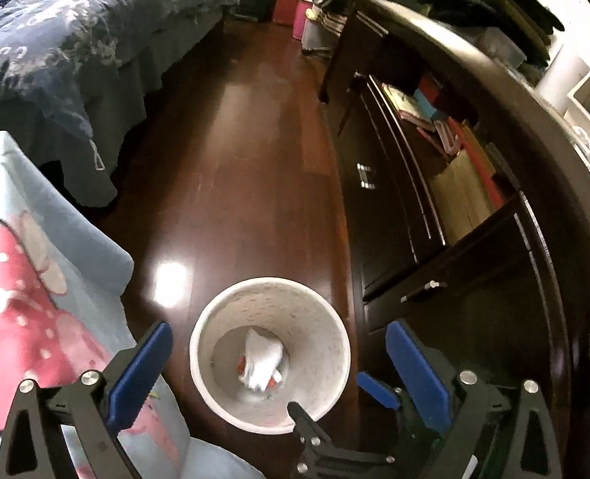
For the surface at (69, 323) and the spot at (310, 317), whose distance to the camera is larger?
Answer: The spot at (310, 317)
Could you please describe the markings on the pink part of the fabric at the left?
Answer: The pink part has pale, whitish spots on it.
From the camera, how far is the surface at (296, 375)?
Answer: 47.7 centimetres
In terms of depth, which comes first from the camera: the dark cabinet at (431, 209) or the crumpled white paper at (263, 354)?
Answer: The dark cabinet
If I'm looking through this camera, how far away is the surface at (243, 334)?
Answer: 51.5 centimetres
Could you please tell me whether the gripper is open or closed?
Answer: It is open.
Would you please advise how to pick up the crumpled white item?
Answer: Reach down from above and pinch it gently, taking care not to knock the sides of the container around it.
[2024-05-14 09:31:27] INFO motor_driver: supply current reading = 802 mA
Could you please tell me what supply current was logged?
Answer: 802 mA
